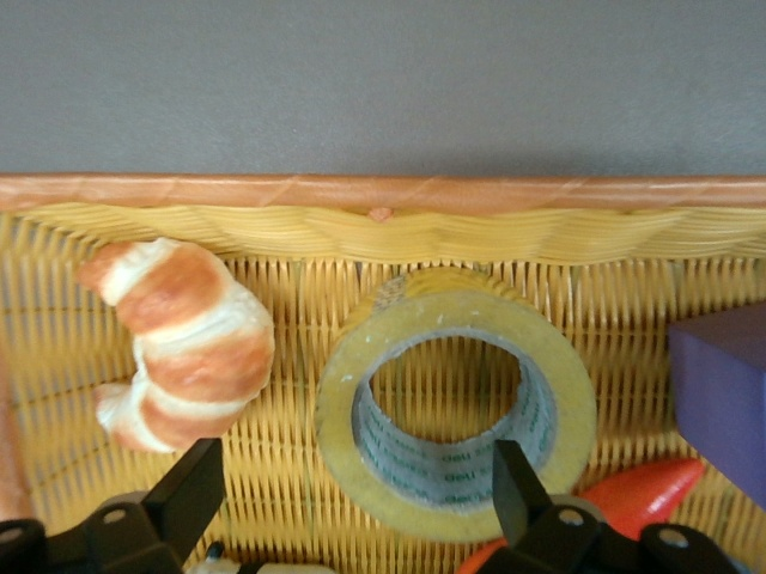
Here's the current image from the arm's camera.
If the photo were a map with north at the top, would the tape at x=347, y=443 be north of the croissant at x=181, y=340?
A: no B: yes
Answer: A
If the arm must stay on the far side of the croissant at x=181, y=340 from the tape at x=347, y=443, which side of the croissant at x=181, y=340 should it be on, right or left?
A: right B: left
Answer: B
If the cube at x=724, y=395 slid into the tape at x=347, y=443, which way would the tape at x=347, y=443 get knocked from the camera's view, right or left?
A: left B: right
Answer: A
Starting at the cube at x=724, y=395 in the picture, which horizontal direction leads away from the croissant at x=181, y=340, right or left?
A: right B: left
Answer: A
